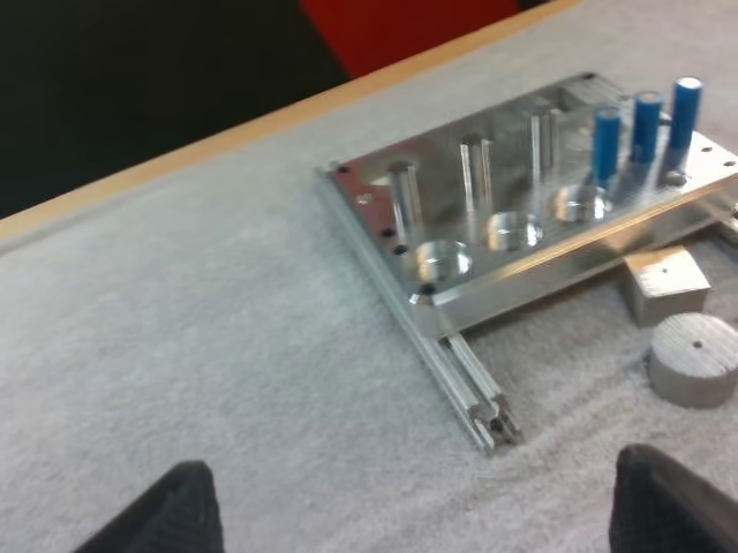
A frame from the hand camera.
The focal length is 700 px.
Distance of point (x=494, y=69) relative to point (x=2, y=368)?
[1] 77.4 centimeters [2] 54.8 centimeters
-> 2
Point (x=499, y=411) is how far from the camera?
[1] 41.0 centimeters [2] 62.3 centimeters [3] 94.6 centimeters
-> 1
Tell me the distance from the camera to point (x=98, y=519).
[1] 78.9 centimeters [2] 23.1 centimeters [3] 146.0 centimeters [4] 42.7 centimeters
-> 4
Could you figure out which of point (x=407, y=212) and point (x=494, y=69) is farther away?
[1] point (x=407, y=212) [2] point (x=494, y=69)
-> 2
Tell me the distance from the viewpoint to point (x=55, y=377).
[1] 28.5 centimeters [2] 96.5 centimeters [3] 52.4 centimeters
-> 3
Next: point (x=2, y=368) or point (x=44, y=143), which is closer to the camera?
[1] point (x=44, y=143) [2] point (x=2, y=368)
-> 2
